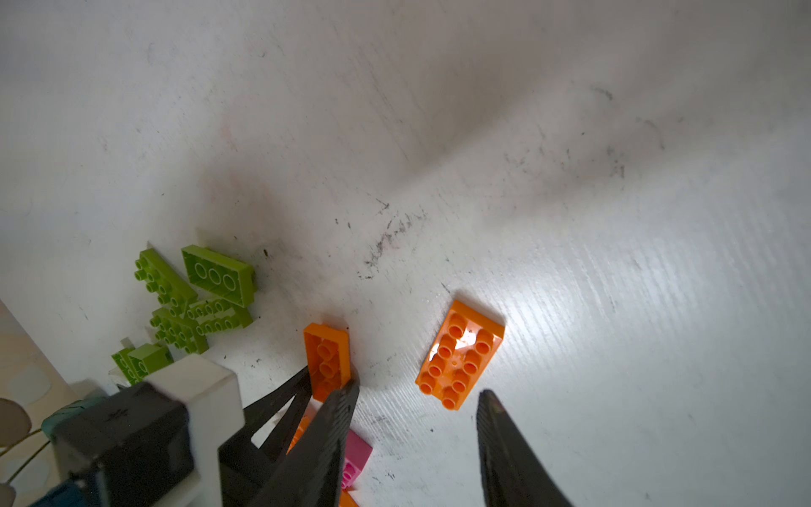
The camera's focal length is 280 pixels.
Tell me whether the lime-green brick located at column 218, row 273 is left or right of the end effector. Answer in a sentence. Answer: To grasp the lime-green brick located at column 218, row 273, the jaws have to slide left.
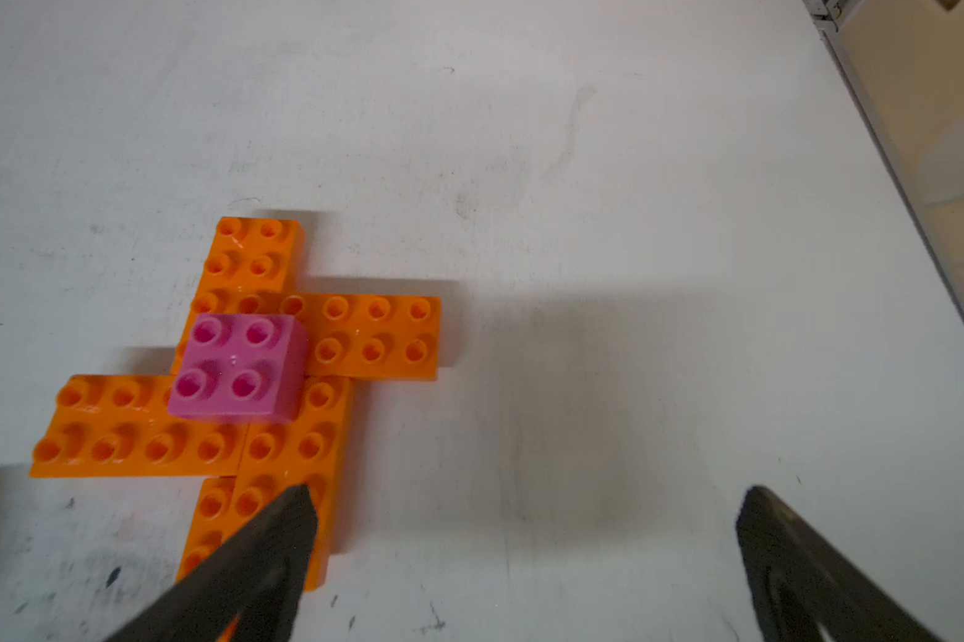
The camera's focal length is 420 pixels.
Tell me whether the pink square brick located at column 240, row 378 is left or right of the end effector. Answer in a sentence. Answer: To grasp the pink square brick located at column 240, row 378, the jaws have to slide left.
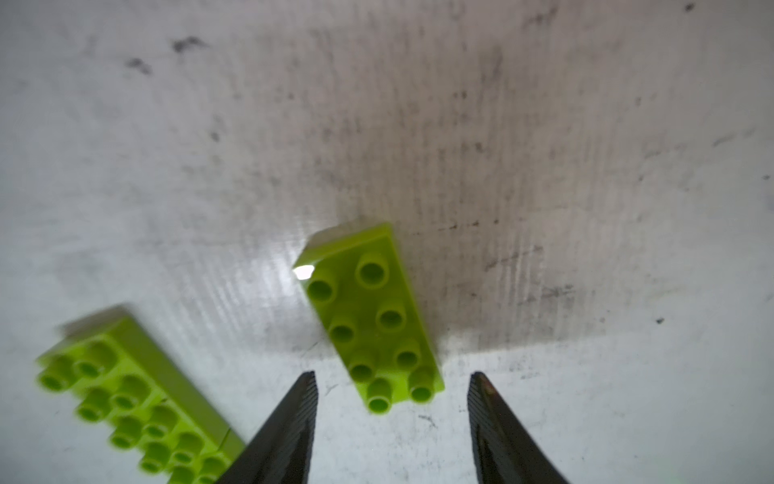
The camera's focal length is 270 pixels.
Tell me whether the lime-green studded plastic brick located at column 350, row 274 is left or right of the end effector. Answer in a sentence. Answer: To grasp the lime-green studded plastic brick located at column 350, row 274, the jaws have to slide left.
